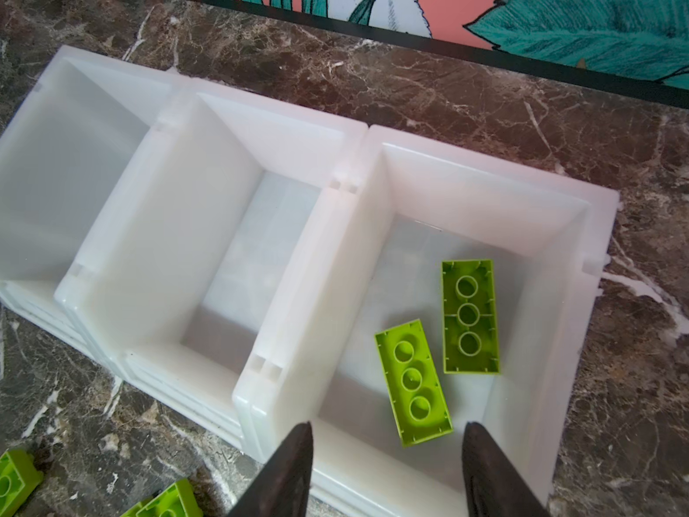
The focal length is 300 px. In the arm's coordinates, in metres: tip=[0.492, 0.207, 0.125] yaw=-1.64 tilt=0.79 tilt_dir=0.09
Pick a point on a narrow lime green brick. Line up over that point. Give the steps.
Narrow lime green brick: pixel (419, 404)
Spot straight below the gripper: (404, 407)
Error right in the image ~ 0.009 m
Error up in the image ~ 0.002 m
Image right, in the arm's axes = (cos(yaw), sin(yaw)) = (cos(-1.64), sin(-1.64)) = (-0.069, -0.998)
Image up, in the arm's axes = (-sin(yaw), cos(yaw)) = (0.998, -0.069)
Move = error right * image right + error up * image up = 0.009 * (-0.069, -0.998) + 0.002 * (0.998, -0.069) = (0.001, -0.009) m
New position = tip + move = (0.492, 0.207) + (0.001, -0.009) = (0.493, 0.198) m
Distance to move = sqrt(0.001**2 + (-0.009)**2) = 0.009 m
Lined up already (within 0.02 m)? 0.009 < 0.02, so yes
